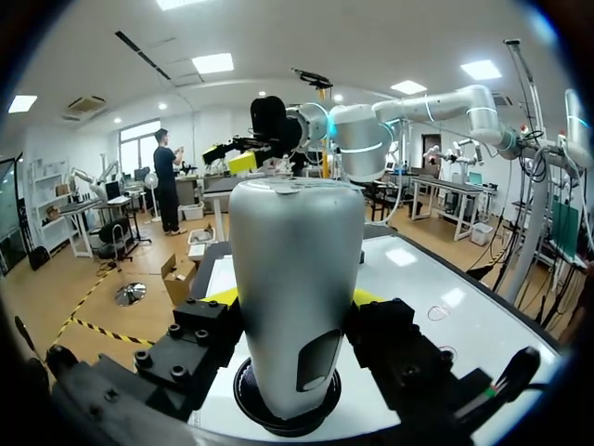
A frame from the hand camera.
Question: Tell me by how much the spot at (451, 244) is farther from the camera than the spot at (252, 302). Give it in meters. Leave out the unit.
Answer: 1.98

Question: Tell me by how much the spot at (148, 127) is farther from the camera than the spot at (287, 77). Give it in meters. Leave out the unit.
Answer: 0.90

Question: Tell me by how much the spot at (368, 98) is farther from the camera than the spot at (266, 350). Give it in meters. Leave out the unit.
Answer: 3.78

